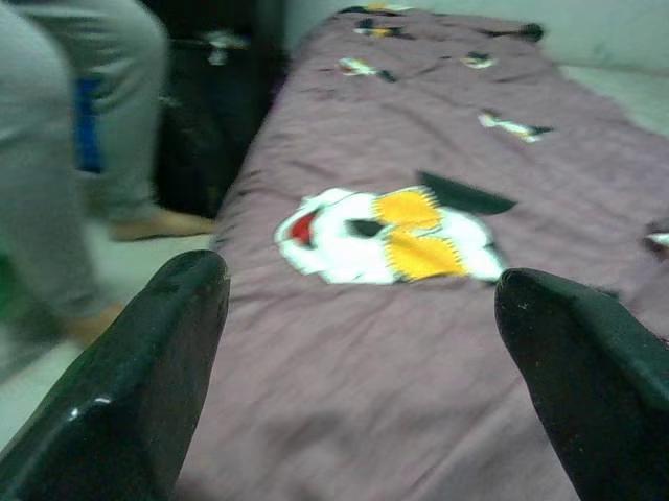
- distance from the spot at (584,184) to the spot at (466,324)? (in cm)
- 35.3 cm
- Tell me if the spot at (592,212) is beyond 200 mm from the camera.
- yes
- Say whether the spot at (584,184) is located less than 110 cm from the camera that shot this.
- yes
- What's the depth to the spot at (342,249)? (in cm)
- About 34.9 cm.
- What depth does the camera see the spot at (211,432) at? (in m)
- About 0.212 m from the camera.
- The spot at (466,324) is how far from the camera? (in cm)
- It's 25.7 cm away.
